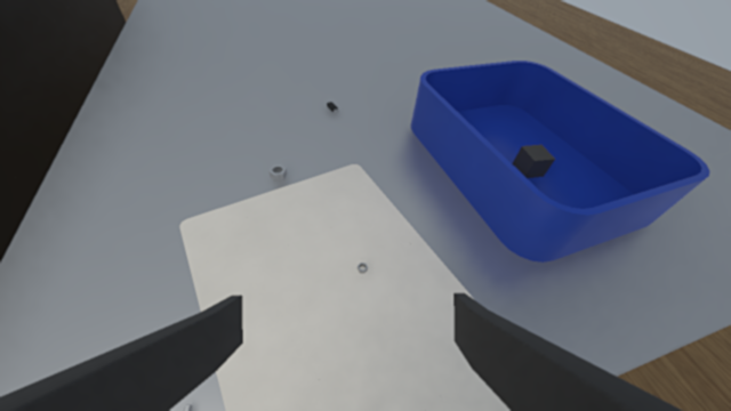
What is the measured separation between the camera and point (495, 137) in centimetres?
48.6

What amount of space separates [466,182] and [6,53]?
0.88m

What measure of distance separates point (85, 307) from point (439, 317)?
12.48 inches

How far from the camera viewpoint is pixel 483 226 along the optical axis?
36.3 cm

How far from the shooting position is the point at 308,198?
374 mm

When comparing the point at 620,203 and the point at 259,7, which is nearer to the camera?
the point at 620,203

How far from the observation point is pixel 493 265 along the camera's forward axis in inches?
12.87

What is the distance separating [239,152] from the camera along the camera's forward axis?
424 mm

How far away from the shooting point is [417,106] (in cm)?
45.6

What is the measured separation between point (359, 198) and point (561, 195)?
26.9 centimetres

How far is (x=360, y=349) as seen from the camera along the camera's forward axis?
10.22 inches

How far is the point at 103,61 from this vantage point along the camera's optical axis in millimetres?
945

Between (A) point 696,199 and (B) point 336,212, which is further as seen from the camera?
(A) point 696,199

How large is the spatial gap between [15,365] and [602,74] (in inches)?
40.27

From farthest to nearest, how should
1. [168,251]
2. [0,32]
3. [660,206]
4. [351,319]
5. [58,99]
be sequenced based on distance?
1. [58,99]
2. [0,32]
3. [660,206]
4. [168,251]
5. [351,319]

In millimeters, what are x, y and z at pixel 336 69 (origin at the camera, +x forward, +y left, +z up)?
(621, 59, 279)

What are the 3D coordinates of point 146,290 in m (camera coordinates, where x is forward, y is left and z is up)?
(0.282, 0.203, -0.079)
